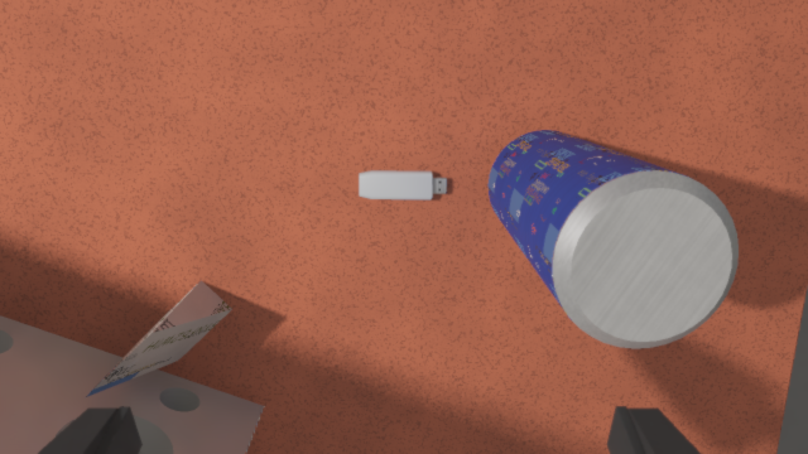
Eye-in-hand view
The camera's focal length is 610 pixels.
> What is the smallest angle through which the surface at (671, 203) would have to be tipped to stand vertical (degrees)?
90
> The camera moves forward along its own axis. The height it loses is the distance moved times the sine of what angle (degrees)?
76
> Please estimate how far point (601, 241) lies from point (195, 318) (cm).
19.1
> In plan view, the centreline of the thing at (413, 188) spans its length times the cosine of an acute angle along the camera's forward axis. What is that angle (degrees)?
86
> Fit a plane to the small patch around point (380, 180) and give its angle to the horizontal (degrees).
3
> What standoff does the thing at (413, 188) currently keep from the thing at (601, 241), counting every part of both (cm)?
2.0
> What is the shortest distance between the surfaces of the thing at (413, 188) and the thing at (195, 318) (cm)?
8.9
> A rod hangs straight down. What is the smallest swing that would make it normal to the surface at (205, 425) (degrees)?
90
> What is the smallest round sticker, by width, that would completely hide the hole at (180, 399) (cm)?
2.0
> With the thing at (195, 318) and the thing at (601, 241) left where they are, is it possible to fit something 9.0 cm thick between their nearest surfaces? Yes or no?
Yes.
